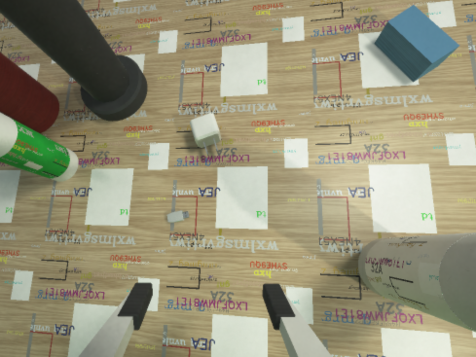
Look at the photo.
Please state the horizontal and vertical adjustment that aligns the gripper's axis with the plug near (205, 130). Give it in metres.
0.003 left, then 0.091 up
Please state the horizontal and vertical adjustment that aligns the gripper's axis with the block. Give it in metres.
0.224 right, then 0.181 up
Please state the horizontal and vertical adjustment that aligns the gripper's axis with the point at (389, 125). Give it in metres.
0.210 right, then 0.096 up
